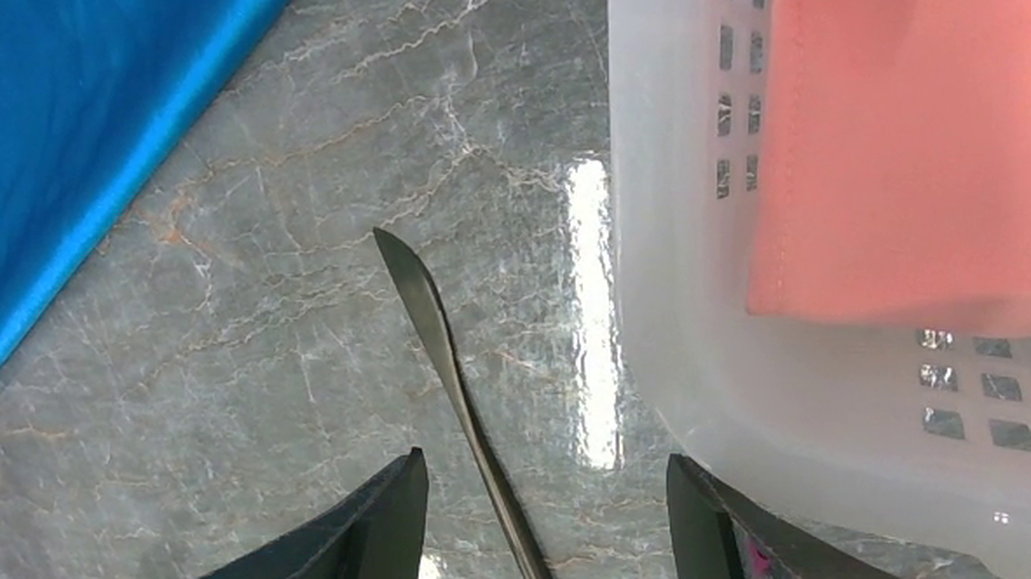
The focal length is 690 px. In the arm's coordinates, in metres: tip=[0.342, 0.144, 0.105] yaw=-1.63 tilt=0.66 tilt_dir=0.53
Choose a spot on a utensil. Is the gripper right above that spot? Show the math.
Utensil: pixel (416, 286)
Spot straight below the gripper: (655, 353)
Gap right in the picture ≈ -0.092 m
Gap up in the picture ≈ 0.016 m
Picture right, in the arm's axes = (cos(yaw), sin(yaw)) = (cos(-1.63), sin(-1.63)) = (-0.059, -0.998)
Picture up, in the arm's axes = (-sin(yaw), cos(yaw)) = (0.998, -0.059)
Move = gap right × picture right + gap up × picture up = -0.092 × (-0.059, -0.998) + 0.016 × (0.998, -0.059) = (0.021, 0.091) m
Goal = tip + move = (0.342, 0.144) + (0.021, 0.091) = (0.363, 0.235) m
Length of the move = √(0.021² + 0.091²) = 0.093 m
Lined up (within 0.02 m)? 0.093 ≥ 0.02, so no
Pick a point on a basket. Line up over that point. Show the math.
Basket: pixel (970, 443)
Spot straight below the gripper: (655, 353)
Gap right in the picture ≈ 0.078 m
Gap up in the picture ≈ 0.021 m (as if seen from straight overhead; perspective puts the point's pixel below the landing spot)
Picture right, in the arm's axes = (cos(yaw), sin(yaw)) = (cos(-1.63), sin(-1.63)) = (-0.059, -0.998)
Picture up, in the arm's axes = (-sin(yaw), cos(yaw)) = (0.998, -0.059)
Move = gap right × picture right + gap up × picture up = 0.078 × (-0.059, -0.998) + 0.021 × (0.998, -0.059) = (0.016, -0.079) m
Goal = tip + move = (0.342, 0.144) + (0.016, -0.079) = (0.358, 0.065) m
Length of the move = √(0.016² + (-0.079)²) = 0.081 m
Lined up already (within 0.02 m)? 0.081 ≥ 0.02, so no
